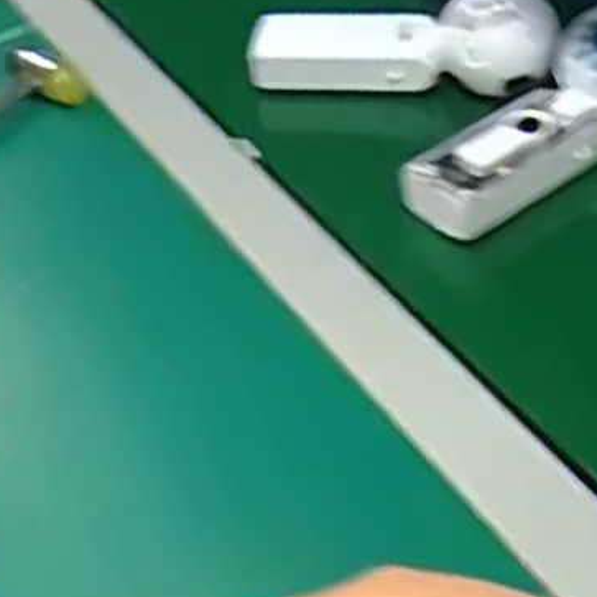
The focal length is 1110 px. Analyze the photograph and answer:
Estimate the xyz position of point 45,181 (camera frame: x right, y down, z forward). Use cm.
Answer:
(-14.1, -6.5, 61.0)

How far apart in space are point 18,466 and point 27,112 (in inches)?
8.76

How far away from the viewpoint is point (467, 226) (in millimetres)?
547

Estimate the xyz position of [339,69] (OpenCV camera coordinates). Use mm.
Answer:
(24, -135, 649)

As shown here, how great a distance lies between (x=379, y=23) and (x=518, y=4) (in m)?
0.084

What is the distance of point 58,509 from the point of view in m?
0.595

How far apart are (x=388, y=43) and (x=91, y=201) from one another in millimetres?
194

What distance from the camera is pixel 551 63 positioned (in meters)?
0.607

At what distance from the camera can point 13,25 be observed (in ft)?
2.462

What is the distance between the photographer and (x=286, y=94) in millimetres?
672

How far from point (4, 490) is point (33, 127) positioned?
8.55 inches

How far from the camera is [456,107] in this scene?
648 mm

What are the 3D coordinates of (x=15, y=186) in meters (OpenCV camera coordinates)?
(-0.158, -0.062, 0.614)

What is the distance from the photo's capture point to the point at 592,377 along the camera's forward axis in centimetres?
70.2

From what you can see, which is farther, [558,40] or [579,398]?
[579,398]

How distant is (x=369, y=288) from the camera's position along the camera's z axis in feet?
2.370

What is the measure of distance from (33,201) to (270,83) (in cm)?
16.2

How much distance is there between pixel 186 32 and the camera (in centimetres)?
125.2

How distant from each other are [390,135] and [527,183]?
128mm
